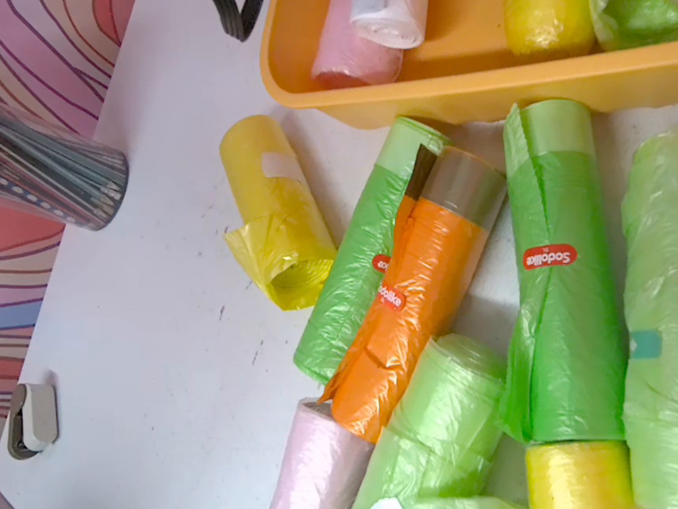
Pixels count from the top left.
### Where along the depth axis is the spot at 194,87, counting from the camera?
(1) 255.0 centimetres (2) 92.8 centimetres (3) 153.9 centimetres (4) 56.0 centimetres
4

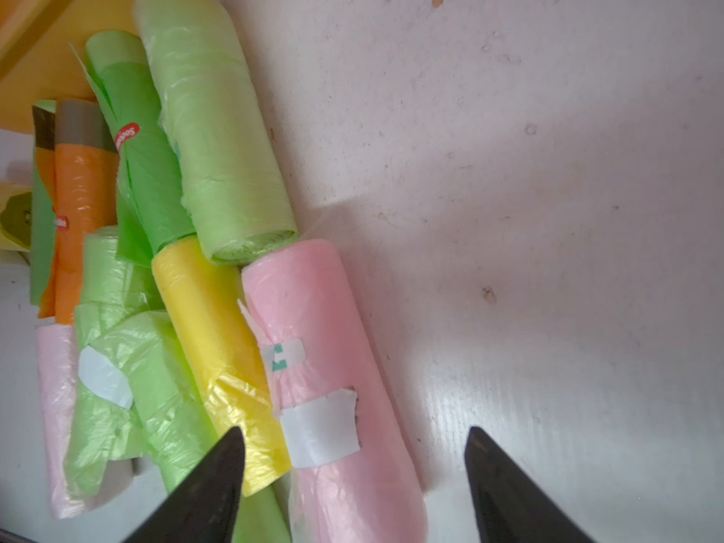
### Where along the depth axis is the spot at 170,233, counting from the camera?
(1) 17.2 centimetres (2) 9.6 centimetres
1

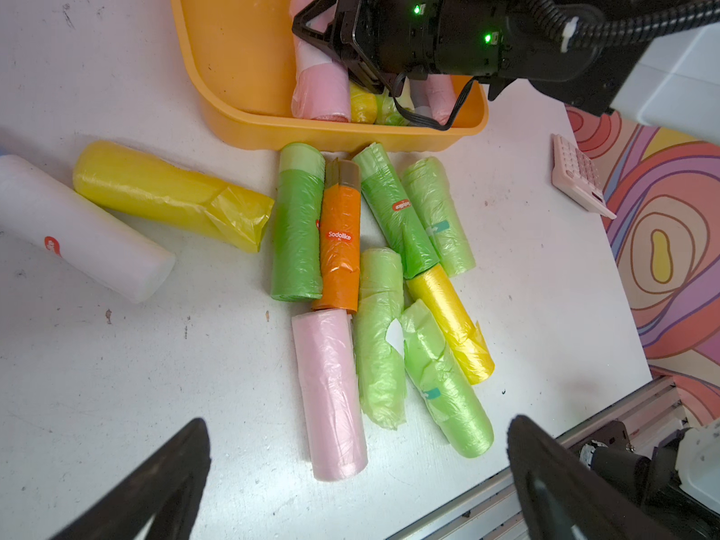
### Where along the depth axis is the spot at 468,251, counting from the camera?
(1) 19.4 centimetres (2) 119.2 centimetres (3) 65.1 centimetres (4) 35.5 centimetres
4

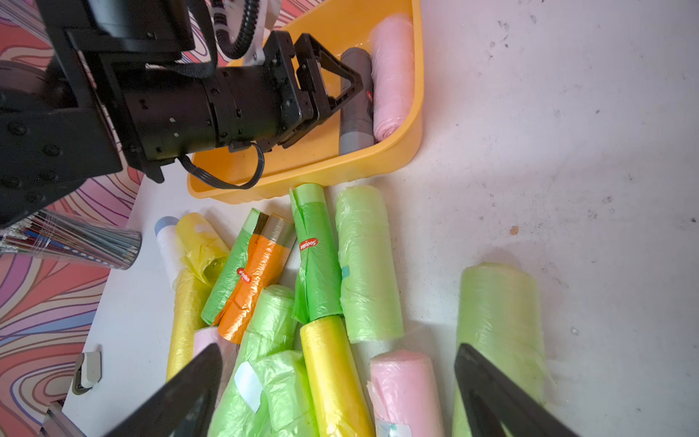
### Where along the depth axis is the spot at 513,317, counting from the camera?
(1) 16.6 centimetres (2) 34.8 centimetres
1

